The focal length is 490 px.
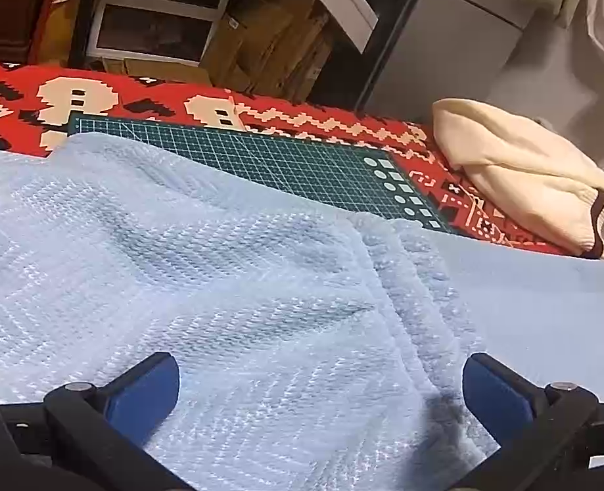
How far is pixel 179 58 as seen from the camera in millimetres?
1589

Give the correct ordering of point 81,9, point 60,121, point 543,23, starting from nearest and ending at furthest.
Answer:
point 60,121 < point 81,9 < point 543,23

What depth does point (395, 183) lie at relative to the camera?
428 millimetres

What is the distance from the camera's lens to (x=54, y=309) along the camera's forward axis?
0.483ft

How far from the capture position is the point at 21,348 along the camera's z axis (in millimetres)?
133

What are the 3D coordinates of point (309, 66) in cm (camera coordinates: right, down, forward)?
(2.1, -56.5, 148.6)

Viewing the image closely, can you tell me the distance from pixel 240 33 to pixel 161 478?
1.583 meters

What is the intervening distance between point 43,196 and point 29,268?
3.4 centimetres

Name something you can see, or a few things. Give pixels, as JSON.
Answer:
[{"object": "blue knit garment", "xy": [166, 274]}]

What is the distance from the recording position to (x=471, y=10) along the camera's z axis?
1.386 metres

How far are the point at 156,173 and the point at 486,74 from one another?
63.82 inches

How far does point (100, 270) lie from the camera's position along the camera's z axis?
16.7 centimetres

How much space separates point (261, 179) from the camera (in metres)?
0.352

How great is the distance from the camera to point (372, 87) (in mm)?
1509

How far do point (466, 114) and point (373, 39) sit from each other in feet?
3.479

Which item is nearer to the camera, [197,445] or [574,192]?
[197,445]

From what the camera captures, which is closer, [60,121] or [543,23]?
[60,121]

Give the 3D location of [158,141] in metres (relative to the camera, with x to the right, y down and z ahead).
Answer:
(-0.104, -0.075, 0.340)
